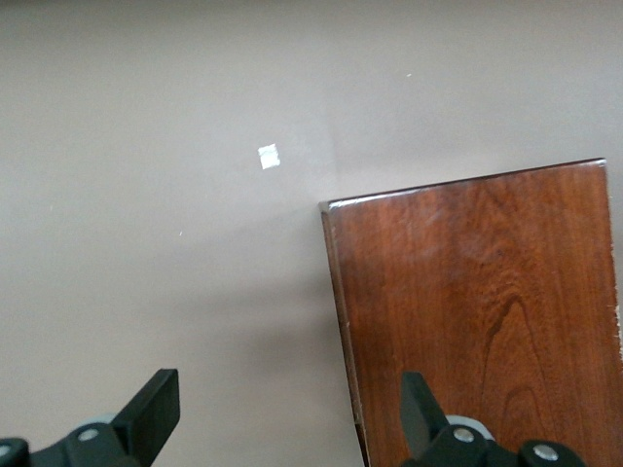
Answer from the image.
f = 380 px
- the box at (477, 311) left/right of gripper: Right
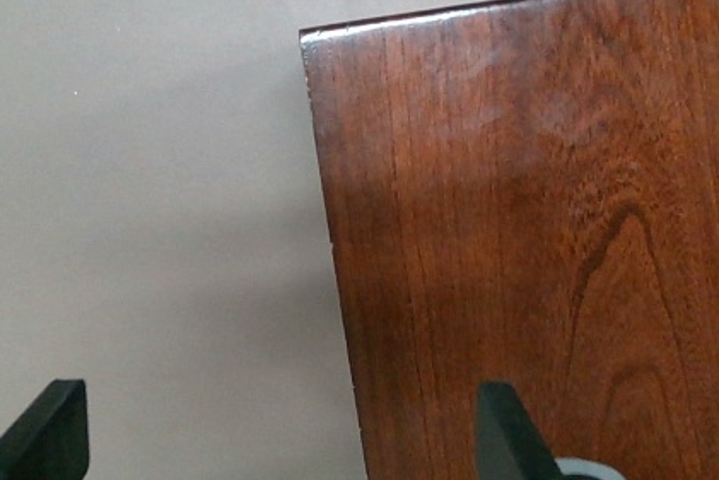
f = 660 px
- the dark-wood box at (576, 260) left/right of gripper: Right
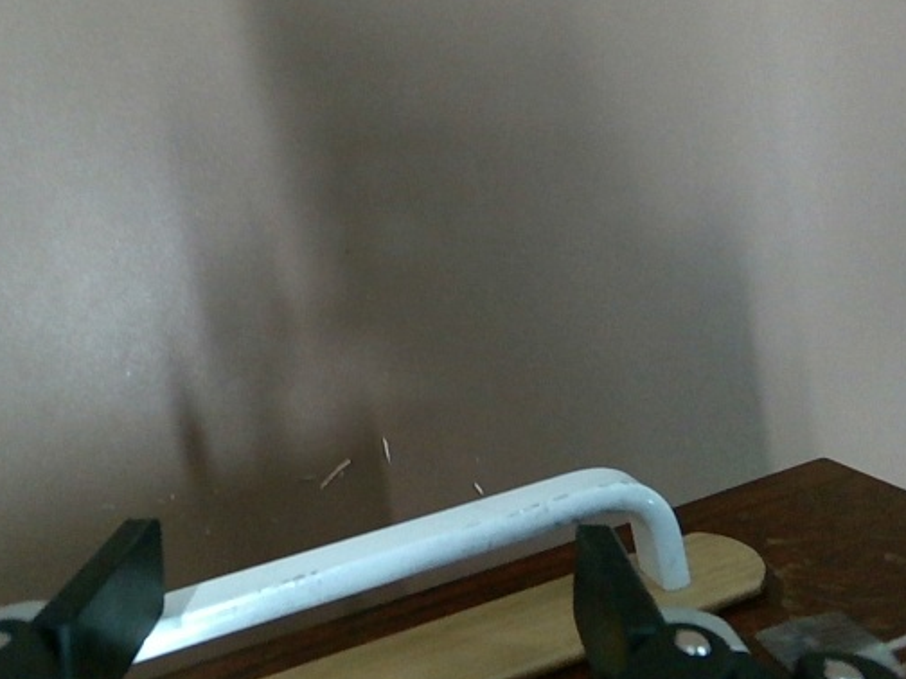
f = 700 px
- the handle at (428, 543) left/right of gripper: Right
